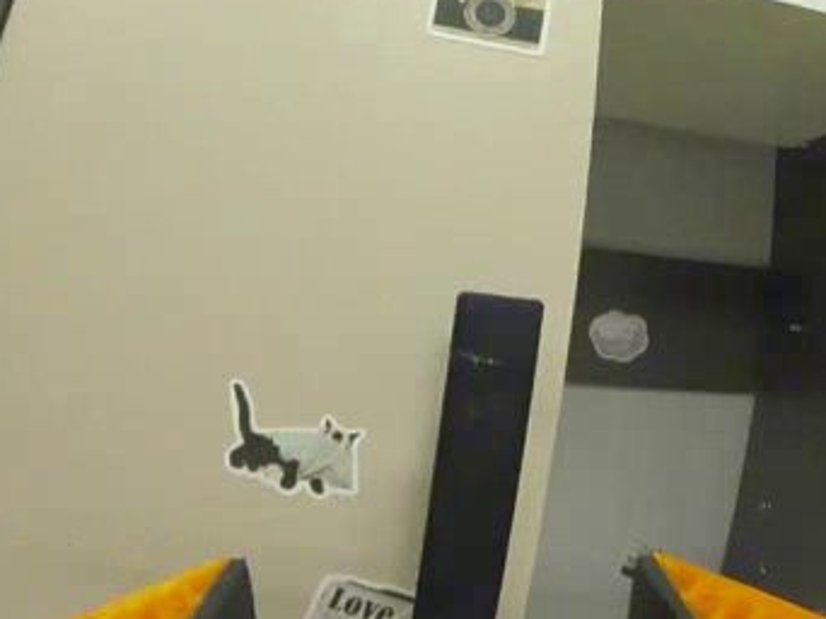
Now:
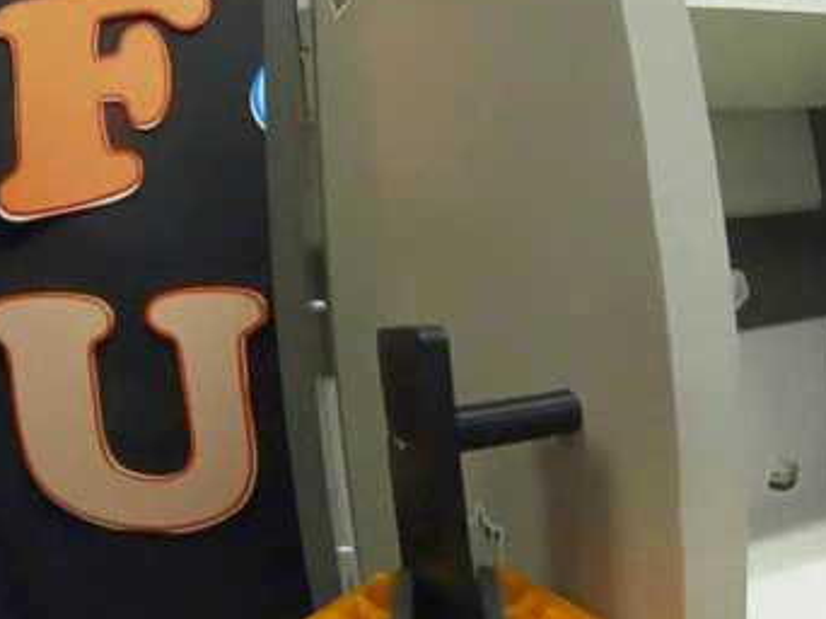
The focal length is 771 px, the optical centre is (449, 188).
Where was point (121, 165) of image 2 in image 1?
hidden
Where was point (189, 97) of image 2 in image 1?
hidden
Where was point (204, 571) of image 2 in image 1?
hidden
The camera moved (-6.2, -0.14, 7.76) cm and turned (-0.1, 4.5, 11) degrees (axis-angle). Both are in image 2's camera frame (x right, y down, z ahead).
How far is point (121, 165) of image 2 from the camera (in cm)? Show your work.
In image 1: hidden, so can't triangulate
Depth by eye ≈ 27.7 cm
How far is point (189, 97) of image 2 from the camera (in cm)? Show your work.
In image 1: hidden, so can't triangulate
Depth by eye ≈ 28.9 cm
